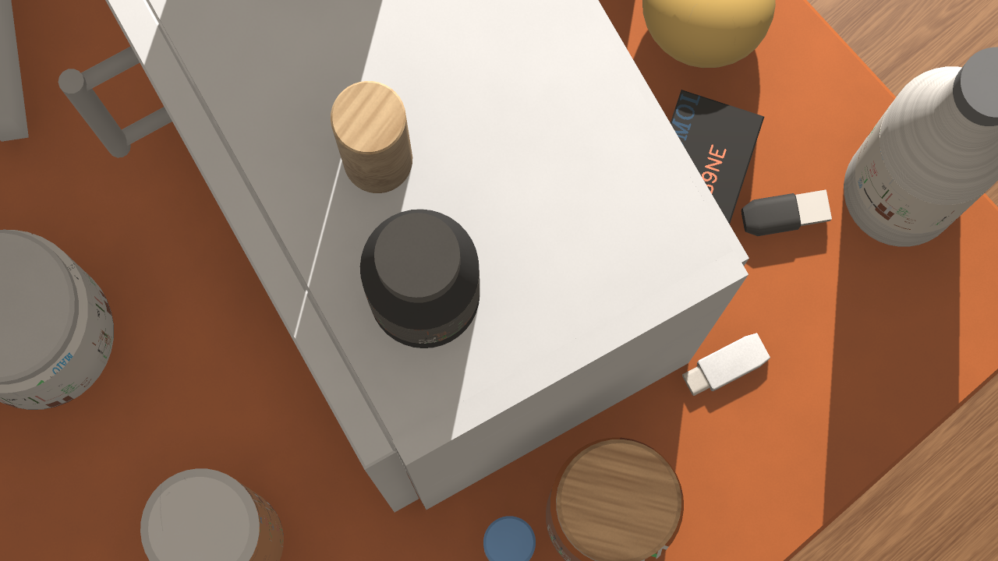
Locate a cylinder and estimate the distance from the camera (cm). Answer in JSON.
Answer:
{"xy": [372, 136], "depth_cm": 85.5}

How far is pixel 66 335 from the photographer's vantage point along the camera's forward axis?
3.618 feet

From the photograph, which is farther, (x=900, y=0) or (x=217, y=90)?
(x=900, y=0)

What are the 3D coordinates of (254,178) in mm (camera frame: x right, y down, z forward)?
(-95, -40, 928)

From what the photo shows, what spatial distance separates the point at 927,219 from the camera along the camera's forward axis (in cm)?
113.7

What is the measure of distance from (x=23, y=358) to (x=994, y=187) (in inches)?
40.10

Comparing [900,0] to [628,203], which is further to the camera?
[900,0]

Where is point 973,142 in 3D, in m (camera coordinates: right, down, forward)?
(0.206, -0.060, 1.033)

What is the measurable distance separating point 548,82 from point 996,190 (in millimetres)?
1040

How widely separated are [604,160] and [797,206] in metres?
0.29

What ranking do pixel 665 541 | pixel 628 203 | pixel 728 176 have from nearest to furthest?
1. pixel 628 203
2. pixel 665 541
3. pixel 728 176

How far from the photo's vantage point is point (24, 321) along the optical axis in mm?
1102

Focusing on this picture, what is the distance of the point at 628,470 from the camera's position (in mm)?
1075

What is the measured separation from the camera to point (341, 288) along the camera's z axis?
0.92 meters

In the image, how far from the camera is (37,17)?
48.48 inches

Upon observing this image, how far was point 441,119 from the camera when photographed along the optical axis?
0.93m

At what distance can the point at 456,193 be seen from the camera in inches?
36.52

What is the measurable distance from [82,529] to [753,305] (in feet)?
1.17
